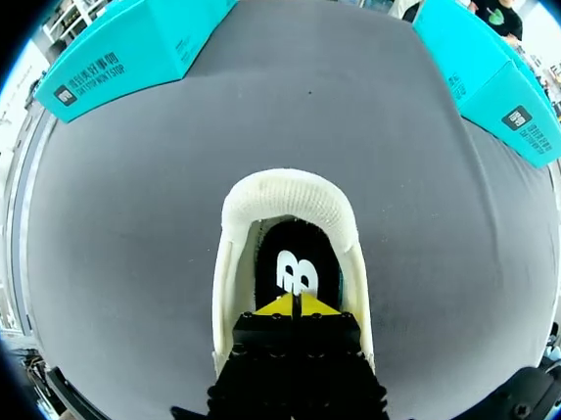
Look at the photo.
Operator: Looking at this photo, what's the depth of the insole located at (x=295, y=261)? A rough figure will do.
Robot: It's 12 cm away.
Operator: Of the two, the surface at (x=317, y=293) and the surface at (x=451, y=96), which one is farther back?
Robot: Probably the surface at (x=451, y=96).
Operator: Looking at this photo, is the surface at (x=271, y=332) farther from the camera than the surface at (x=152, y=235)? True or false?
Robot: false
Operator: The surface at (x=430, y=110) is how far from the camera? A rough figure will do.
Robot: Looks like 20 cm.
Operator: What's the camera's distance to the surface at (x=252, y=167)? A rough figure will do.
Robot: The depth is 18 cm.
Operator: How far away does the surface at (x=374, y=349) sit from the point where this was shot? A rough figure will do.
Robot: 15 cm from the camera.
